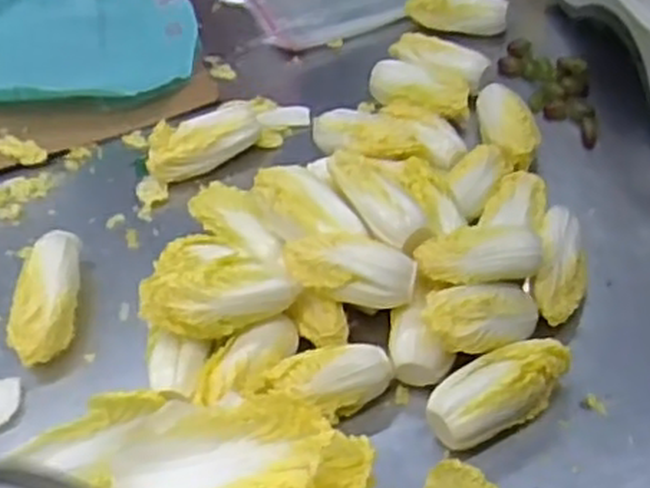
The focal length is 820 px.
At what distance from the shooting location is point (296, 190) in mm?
711

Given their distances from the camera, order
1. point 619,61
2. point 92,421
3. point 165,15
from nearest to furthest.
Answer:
point 92,421
point 619,61
point 165,15

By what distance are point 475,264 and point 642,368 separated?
17.0 centimetres

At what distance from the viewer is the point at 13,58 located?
1.016m

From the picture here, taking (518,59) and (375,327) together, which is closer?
(375,327)

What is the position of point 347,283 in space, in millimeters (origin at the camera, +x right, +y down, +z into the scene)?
(20, 33, 660)

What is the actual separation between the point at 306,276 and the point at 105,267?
24.3 centimetres

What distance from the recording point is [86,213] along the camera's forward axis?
871 mm

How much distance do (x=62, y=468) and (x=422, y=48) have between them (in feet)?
1.853

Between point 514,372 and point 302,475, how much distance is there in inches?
7.19

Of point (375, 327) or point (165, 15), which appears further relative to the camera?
point (165, 15)

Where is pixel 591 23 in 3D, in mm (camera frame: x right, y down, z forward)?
(315, -257, 961)

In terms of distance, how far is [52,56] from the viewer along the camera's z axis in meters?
1.015

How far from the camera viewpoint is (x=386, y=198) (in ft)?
2.278

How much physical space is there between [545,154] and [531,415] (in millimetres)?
347

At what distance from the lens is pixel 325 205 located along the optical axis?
2.332 ft

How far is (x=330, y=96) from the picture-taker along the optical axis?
963 mm

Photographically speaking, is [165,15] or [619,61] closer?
[619,61]

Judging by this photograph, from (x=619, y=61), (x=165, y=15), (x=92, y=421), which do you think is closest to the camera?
(x=92, y=421)

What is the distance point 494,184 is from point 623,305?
0.168 m

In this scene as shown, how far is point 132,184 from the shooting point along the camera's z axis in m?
0.898

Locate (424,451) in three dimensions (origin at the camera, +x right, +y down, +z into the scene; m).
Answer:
(0.079, 0.165, 0.634)

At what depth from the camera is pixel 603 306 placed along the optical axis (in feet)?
2.319
